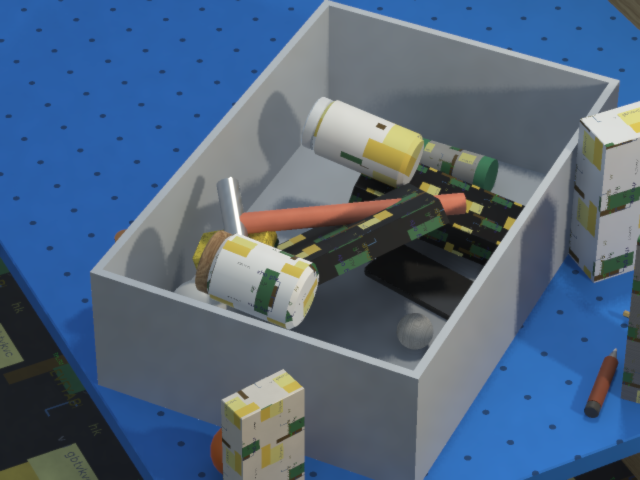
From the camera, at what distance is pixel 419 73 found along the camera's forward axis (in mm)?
3224

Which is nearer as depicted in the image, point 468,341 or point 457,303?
point 468,341

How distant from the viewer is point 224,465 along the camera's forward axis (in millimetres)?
2709

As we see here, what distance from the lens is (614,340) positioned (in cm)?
298.8

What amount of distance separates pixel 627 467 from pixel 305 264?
1.255m

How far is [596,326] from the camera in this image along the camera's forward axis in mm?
3007

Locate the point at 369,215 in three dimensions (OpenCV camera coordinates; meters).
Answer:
(0.058, -0.029, 2.968)

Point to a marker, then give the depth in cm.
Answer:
(601, 385), 290.2 cm

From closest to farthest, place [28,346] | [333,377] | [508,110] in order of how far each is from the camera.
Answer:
1. [333,377]
2. [508,110]
3. [28,346]

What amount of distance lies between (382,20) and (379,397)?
2.134 ft

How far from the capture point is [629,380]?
2.888 metres

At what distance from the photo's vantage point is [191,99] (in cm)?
335.6

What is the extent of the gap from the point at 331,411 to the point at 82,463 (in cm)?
121.3

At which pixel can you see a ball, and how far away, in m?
[415,331], 2.942 m

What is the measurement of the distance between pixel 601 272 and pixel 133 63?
0.744 meters

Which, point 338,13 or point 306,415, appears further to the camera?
point 338,13

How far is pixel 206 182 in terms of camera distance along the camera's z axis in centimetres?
302.4

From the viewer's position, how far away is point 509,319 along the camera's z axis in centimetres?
294.9

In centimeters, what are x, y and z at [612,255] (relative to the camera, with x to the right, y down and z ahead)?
(35.2, 1.9, 305.3)
